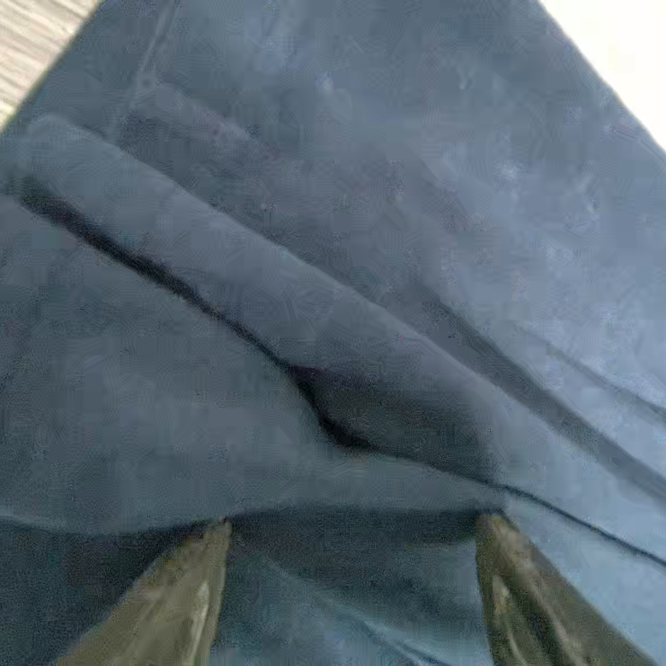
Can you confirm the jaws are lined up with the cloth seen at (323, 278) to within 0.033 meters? No.
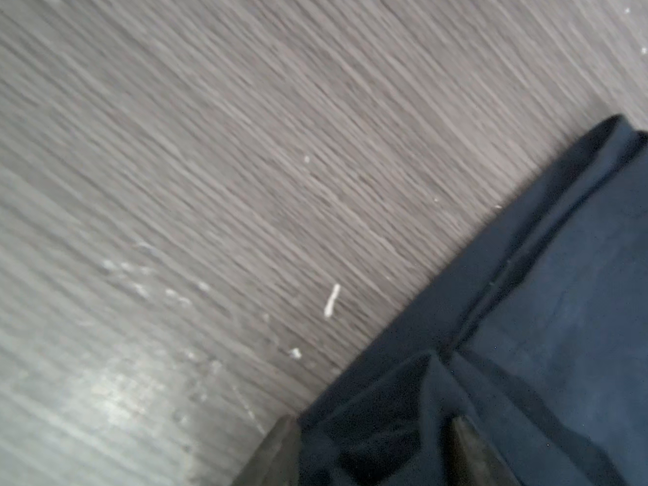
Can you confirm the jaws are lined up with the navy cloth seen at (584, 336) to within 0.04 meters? No.
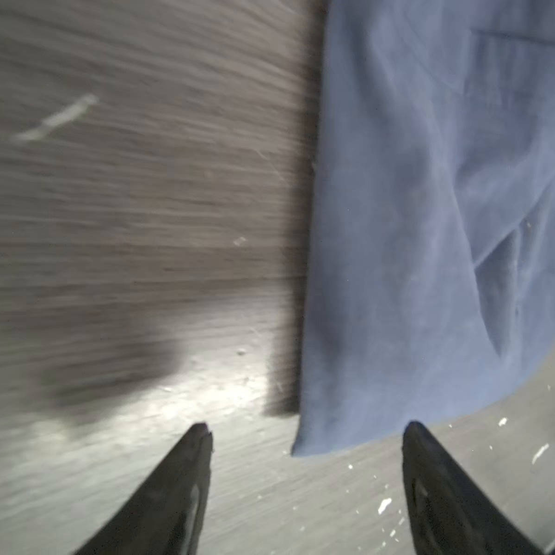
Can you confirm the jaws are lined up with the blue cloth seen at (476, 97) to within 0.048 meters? No.
